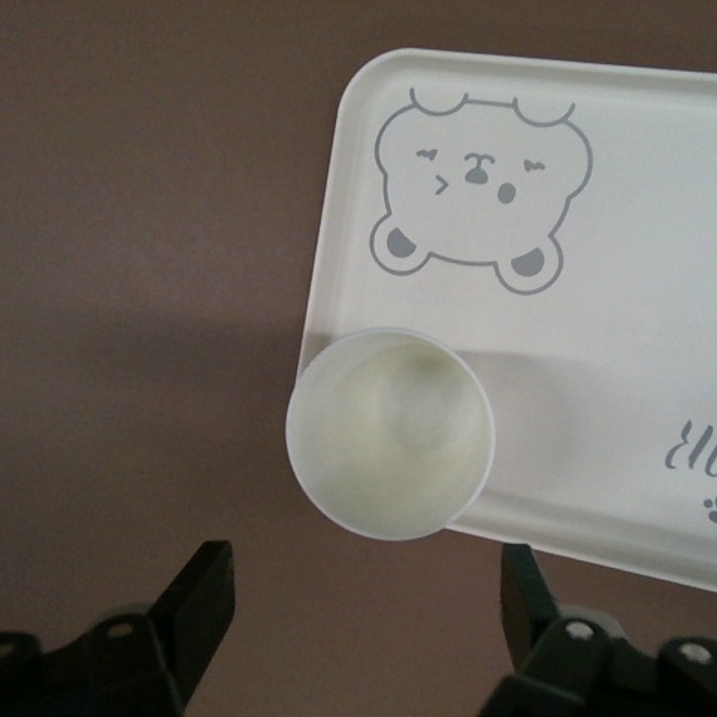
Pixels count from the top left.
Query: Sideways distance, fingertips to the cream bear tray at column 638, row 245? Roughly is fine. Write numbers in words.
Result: twelve centimetres right
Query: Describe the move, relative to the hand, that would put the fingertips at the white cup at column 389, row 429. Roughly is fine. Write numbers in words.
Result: zero centimetres right, two centimetres up, thirteen centimetres forward
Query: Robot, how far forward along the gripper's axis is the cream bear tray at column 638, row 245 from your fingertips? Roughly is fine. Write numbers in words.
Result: eleven centimetres
